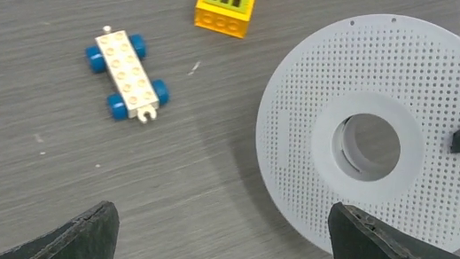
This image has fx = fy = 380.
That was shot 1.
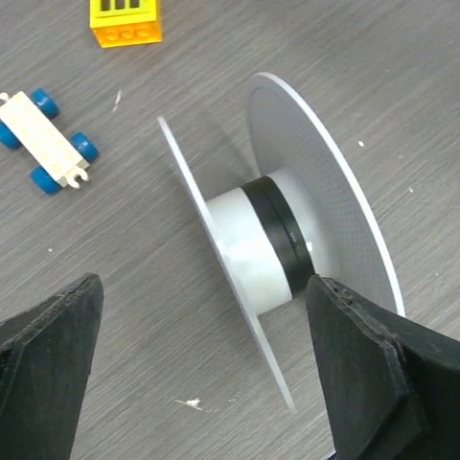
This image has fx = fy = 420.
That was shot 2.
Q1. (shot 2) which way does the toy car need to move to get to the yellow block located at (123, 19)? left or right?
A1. right

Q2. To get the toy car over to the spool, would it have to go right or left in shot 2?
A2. right

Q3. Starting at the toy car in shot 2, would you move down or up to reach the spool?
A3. down

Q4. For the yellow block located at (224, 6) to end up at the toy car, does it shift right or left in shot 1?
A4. left

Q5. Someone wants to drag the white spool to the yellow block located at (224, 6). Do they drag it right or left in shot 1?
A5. left

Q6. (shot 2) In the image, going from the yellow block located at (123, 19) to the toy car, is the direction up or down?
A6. down

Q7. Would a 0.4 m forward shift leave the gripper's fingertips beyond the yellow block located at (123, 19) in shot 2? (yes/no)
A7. Yes.

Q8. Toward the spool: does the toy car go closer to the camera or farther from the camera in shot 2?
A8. closer

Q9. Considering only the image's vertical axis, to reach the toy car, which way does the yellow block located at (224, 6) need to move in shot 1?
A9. down

